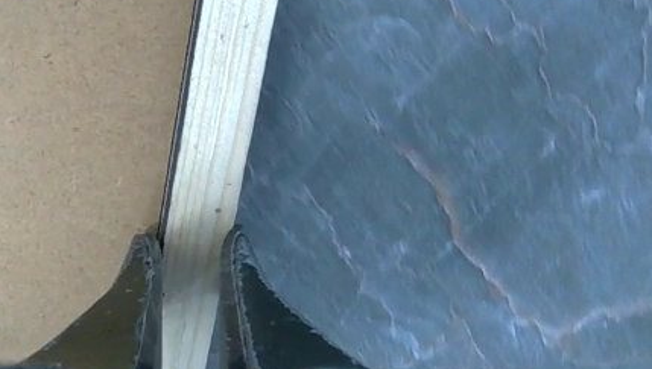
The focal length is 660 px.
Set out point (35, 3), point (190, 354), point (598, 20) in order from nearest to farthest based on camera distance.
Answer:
point (35, 3), point (190, 354), point (598, 20)

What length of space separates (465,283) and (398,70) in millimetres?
65

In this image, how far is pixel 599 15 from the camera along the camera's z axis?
17.5 cm

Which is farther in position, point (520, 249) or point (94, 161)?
point (520, 249)

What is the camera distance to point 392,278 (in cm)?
18.4

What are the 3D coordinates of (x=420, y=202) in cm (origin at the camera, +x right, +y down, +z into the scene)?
(2.3, 0.5, 17.8)

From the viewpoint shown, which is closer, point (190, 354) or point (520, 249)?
point (190, 354)

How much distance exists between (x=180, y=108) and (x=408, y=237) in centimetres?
7.3

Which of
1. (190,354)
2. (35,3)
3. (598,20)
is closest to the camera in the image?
(35,3)

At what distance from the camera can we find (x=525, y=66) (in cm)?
17.3

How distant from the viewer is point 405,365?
196 millimetres

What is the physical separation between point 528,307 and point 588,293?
0.018 meters

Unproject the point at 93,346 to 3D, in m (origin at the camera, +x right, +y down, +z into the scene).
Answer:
(-0.029, 0.021, 0.079)

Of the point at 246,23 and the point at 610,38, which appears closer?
the point at 246,23

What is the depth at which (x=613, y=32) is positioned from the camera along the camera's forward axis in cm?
17.7

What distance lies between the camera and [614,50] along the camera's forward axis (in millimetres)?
179

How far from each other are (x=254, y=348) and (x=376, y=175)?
0.311 feet

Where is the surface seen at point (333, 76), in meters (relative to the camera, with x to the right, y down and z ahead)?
(0.001, -0.026, 0.159)

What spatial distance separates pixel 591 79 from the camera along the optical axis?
18.0 centimetres

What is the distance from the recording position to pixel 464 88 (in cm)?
17.1

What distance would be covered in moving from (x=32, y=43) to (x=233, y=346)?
0.085 metres

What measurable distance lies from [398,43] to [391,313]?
0.243 feet

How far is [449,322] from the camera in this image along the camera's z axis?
195mm
